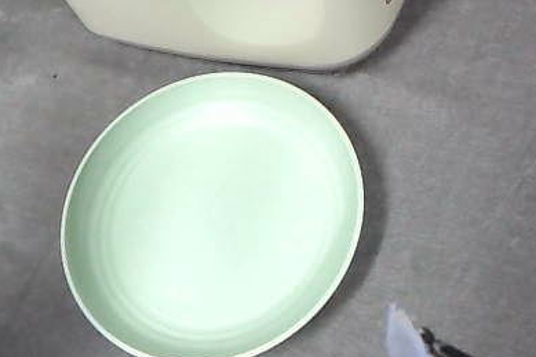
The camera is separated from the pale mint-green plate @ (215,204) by 0.408 m.
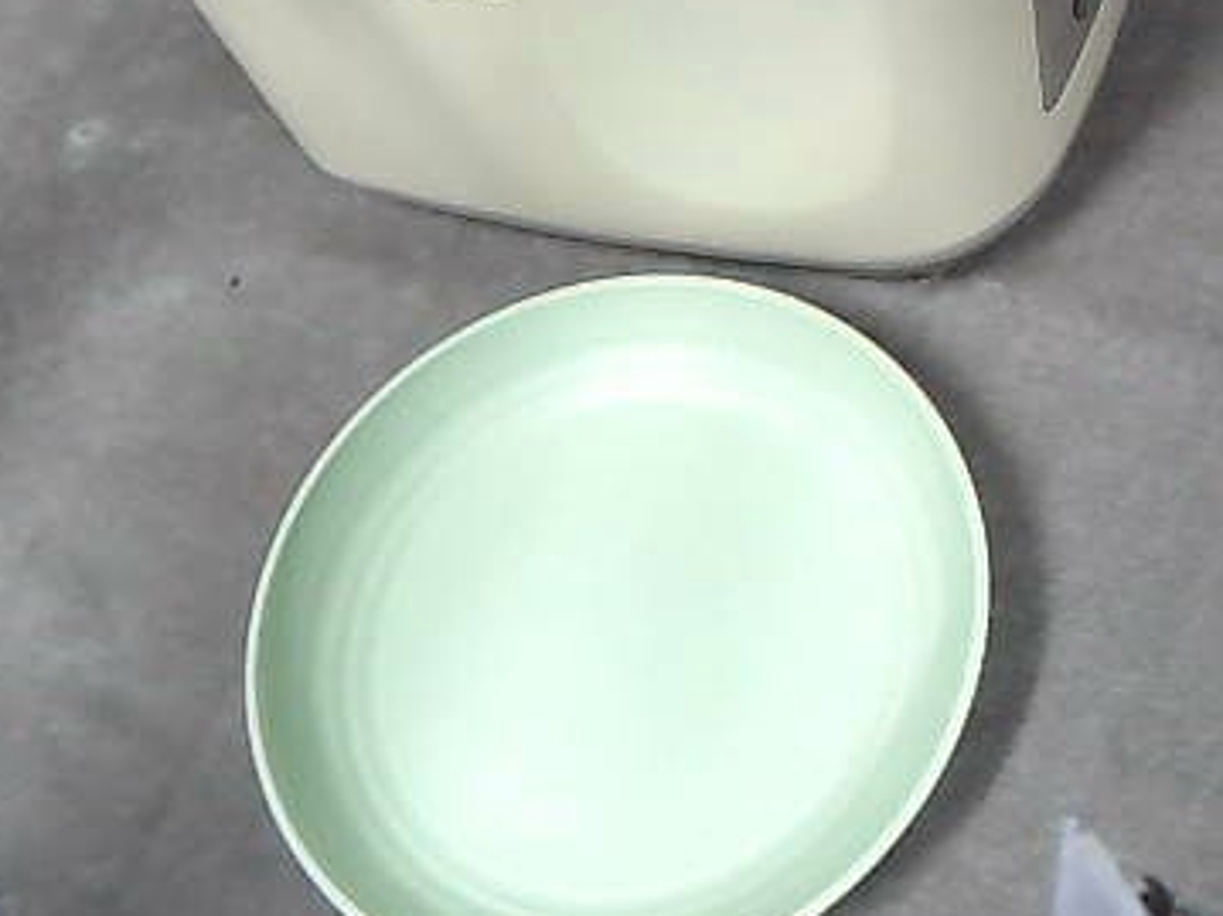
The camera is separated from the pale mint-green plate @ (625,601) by 0.411 m.
